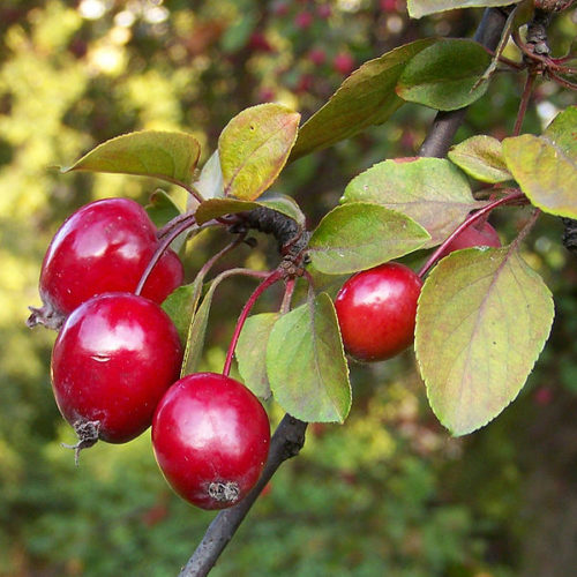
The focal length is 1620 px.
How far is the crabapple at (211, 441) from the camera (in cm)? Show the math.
Edges: (210, 372), (210, 510)
Actual span ≈ 2.5 cm
Span in the image = 510 - 372 = 138 px
Distance = focal length × actual span / span in the image = 1620 × 2.5 / 138 = 29.3 cm
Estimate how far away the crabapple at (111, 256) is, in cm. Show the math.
Edges: (40, 270), (183, 271)
Actual span ≈ 2.8 cm
Span in the image = √((183 - 40)² + (271 - 270)²) = 143 px
Distance = focal length × actual span / span in the image = 1620 × 2.8 / 143 = 31.7 cm
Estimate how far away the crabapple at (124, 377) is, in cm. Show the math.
Edges: (116, 293), (116, 443)
Actual span ≈ 2.8 cm
Span in the image = 443 - 293 = 150 px
Distance = focal length × actual span / span in the image = 1620 × 2.8 / 150 = 30.2 cm
